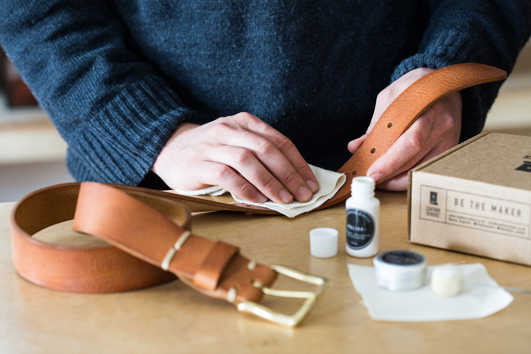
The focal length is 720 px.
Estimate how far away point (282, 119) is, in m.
0.935
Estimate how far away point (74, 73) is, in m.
0.852
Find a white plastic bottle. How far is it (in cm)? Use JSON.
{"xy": [362, 218], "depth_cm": 59.0}
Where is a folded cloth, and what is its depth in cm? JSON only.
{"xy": [293, 207], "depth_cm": 70.8}
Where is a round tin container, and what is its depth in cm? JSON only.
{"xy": [400, 270], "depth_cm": 53.7}
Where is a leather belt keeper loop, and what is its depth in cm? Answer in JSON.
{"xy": [214, 266], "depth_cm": 52.0}
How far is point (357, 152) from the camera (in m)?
0.778
